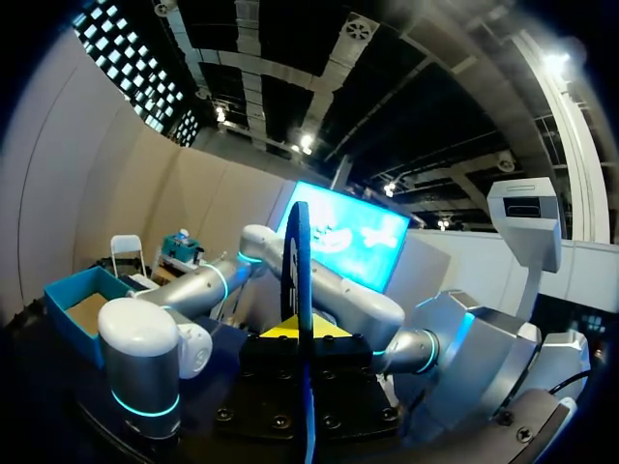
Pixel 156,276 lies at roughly 5.1ft from the camera.
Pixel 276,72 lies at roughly 12.8ft from the camera.
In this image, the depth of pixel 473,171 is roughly 14.1ft.
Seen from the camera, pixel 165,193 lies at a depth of 7.3ft.
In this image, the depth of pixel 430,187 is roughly 19.6ft.
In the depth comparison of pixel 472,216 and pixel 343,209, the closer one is pixel 343,209.
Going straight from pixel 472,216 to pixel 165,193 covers 29.4ft.
